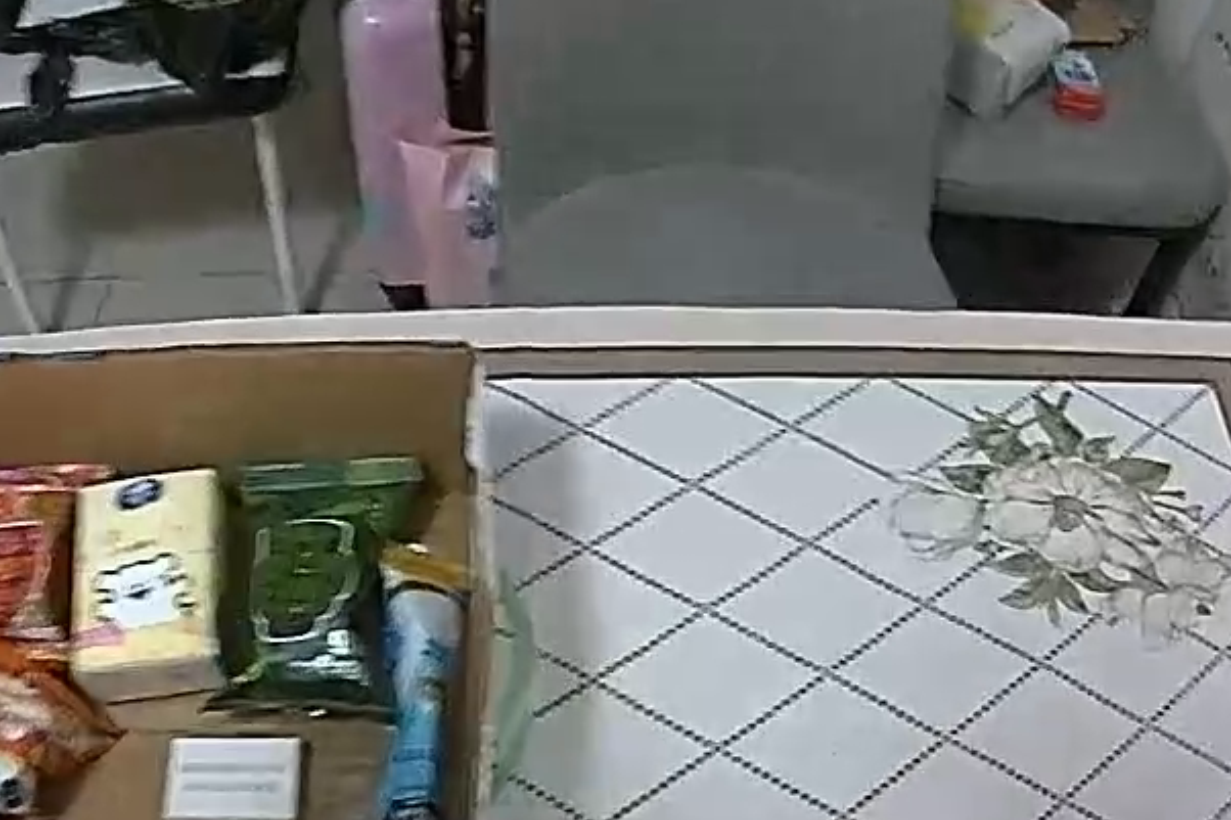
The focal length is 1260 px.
If the robot picked up the orange snack packet, which horizontal direction would it need to carry it to reach the blue tube-shaped pack at (414, 761)?
Answer: right
Which way should someone move the yellow tissue pack at (148, 581) so it appears centred left-to-right in the photo, with the camera unchanged?
Answer: right
Toward the green wipes pack at (322, 577): must the orange snack packet shift left or right in the frame?
Answer: right
With the green wipes pack at (322, 577) as the fixed target, is the blue tube-shaped pack at (414, 761) moved down or up in the image?
Answer: up
